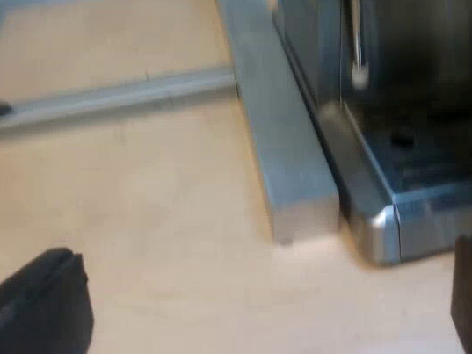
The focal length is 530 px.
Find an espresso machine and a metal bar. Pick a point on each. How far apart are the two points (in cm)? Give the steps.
Espresso machine: pixel (401, 25), depth: about 40.6 cm
Metal bar: pixel (161, 90), depth: about 52.4 cm
Difference in the image plane: about 20.5 cm
Depth difference = 52.4 - 40.6 = 11.8 cm
Distance = sqrt(difference in the image plane^2 + depth difference^2) = sqrt(20.5^2 + 11.8^2) = 23.7 cm
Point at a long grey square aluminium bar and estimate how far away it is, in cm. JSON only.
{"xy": [301, 193], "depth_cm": 38.4}
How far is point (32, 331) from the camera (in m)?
0.094
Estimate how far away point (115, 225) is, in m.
0.443
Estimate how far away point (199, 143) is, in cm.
50.3
